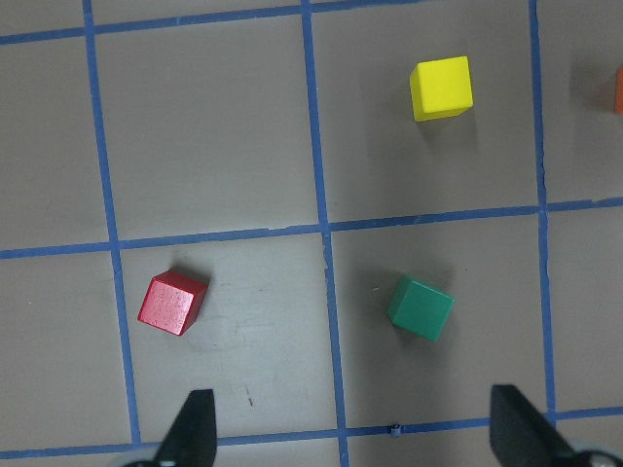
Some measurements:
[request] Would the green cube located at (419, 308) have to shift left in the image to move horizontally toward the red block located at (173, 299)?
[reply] yes
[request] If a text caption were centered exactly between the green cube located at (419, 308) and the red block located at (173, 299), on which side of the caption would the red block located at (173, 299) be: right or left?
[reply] left
